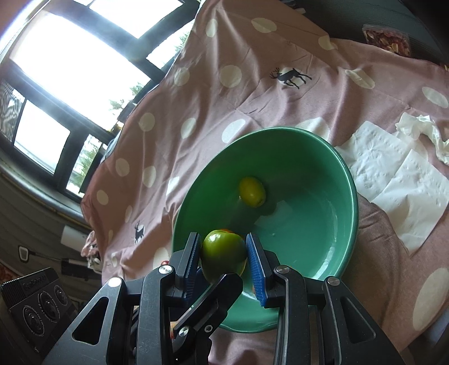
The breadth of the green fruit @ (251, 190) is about 3cm.
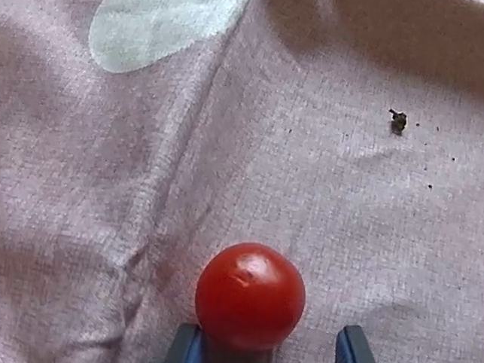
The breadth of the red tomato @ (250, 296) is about 3cm.
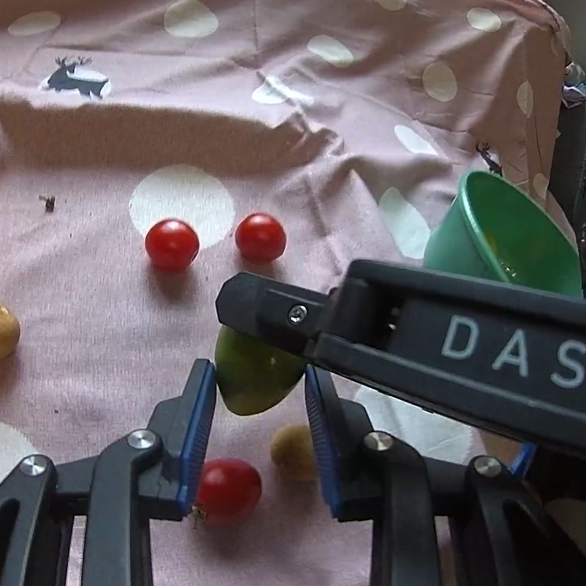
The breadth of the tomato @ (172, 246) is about 3cm.
